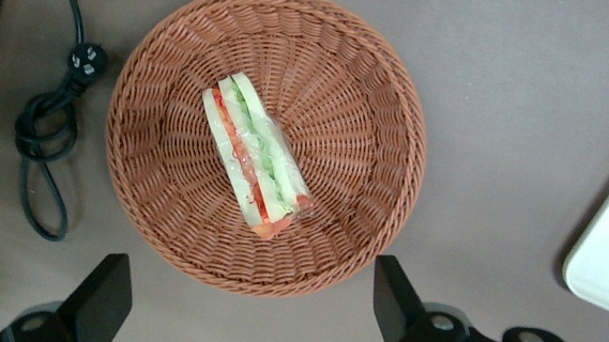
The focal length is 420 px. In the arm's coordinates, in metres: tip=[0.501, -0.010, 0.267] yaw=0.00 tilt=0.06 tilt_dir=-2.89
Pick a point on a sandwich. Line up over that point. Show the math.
Sandwich: at (254, 167)
Where the gripper would land: (283, 153)
Offset right in the picture ≈ -0.023 m
Offset up in the picture ≈ -0.010 m
Picture right, in the arm's axes = (cos(yaw), sin(yaw)) = (cos(0.00), sin(0.00)) = (1.000, 0.000)
Picture up, in the arm's axes = (-sin(yaw), cos(yaw)) = (0.000, 1.000)
Move = offset right · picture right + offset up · picture up = -0.023 · (1.000, 0.000) + (-0.010) · (0.000, 1.000) = (-0.023, -0.010) m
Target = tip + move = (0.501, -0.010) + (-0.023, -0.010) = (0.478, -0.020) m
Distance to move = √((-0.023)² + (-0.010)²) = 0.025 m
Already lined up (within 0.02 m)? 0.025 ≥ 0.02, so no
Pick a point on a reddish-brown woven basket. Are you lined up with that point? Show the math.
Reddish-brown woven basket: at (348, 80)
Where the gripper would land: (283, 153)
Offset right in the picture ≈ 0.059 m
Offset up in the picture ≈ 0.053 m
Picture right, in the arm's axes = (cos(yaw), sin(yaw)) = (cos(0.00), sin(0.00)) = (1.000, 0.000)
Picture up, in the arm's axes = (-sin(yaw), cos(yaw)) = (0.000, 1.000)
Move = offset right · picture right + offset up · picture up = 0.059 · (1.000, 0.000) + 0.053 · (0.000, 1.000) = (0.059, 0.053) m
Target = tip + move = (0.501, -0.010) + (0.059, 0.053) = (0.560, 0.043) m
Distance to move = √(0.059² + 0.053²) = 0.079 m
Lined up (within 0.02 m)? 0.079 ≥ 0.02, so no
